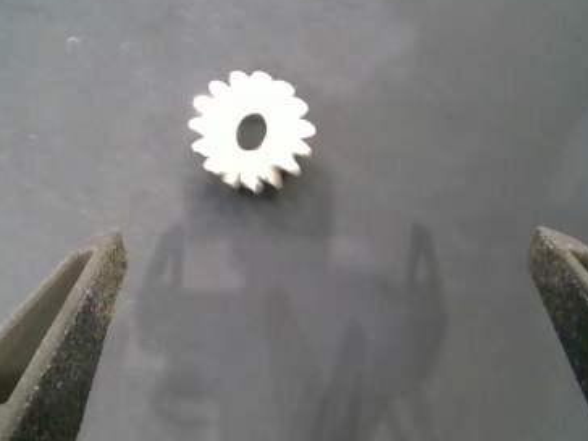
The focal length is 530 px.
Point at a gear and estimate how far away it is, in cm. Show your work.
Location: (256, 96)
Opposite edges: (238, 186), (264, 73)
Apparent span = √((264 - 238)² + (186 - 73)²) = 116 px
Physical span ≈ 4.2 cm
Distance = focal length · physical span / apparent span = 530 · 4.2 / 116 = 19.2 cm
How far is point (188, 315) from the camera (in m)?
0.229
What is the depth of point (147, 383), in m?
0.234
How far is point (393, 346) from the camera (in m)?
0.233
